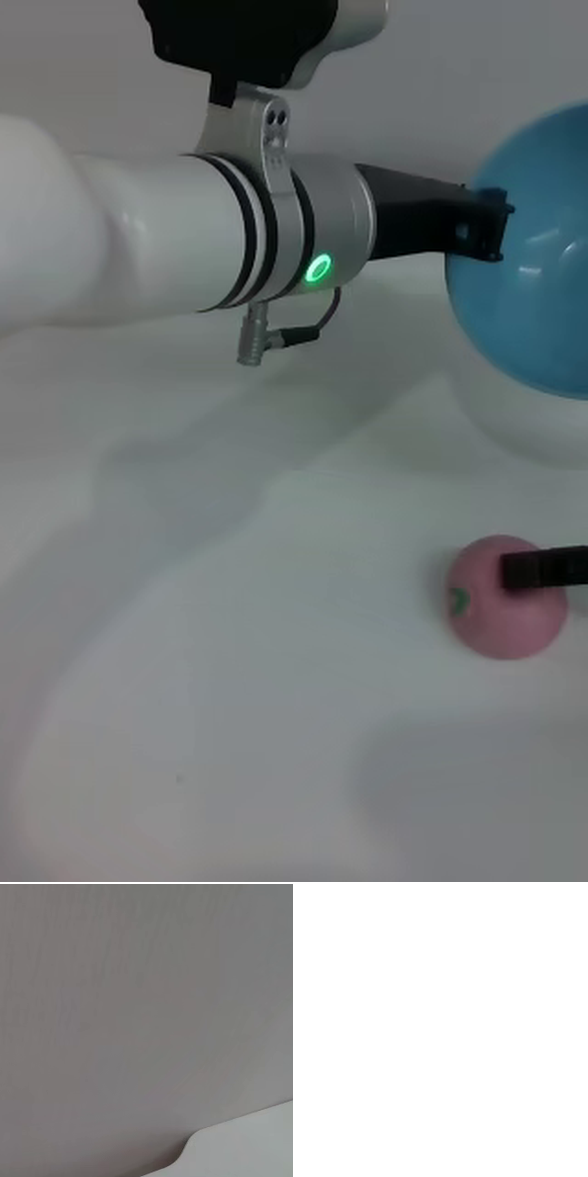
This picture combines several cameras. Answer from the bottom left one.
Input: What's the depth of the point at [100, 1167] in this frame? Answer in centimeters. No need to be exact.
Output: ~43 cm
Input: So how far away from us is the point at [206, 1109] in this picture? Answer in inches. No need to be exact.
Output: ~19 in
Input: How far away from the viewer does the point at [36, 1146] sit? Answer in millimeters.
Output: ~369 mm
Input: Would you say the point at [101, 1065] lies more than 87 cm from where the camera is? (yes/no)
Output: No
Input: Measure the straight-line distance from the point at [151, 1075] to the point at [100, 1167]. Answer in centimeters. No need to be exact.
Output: ~9 cm
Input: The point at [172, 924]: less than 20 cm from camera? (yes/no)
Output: No
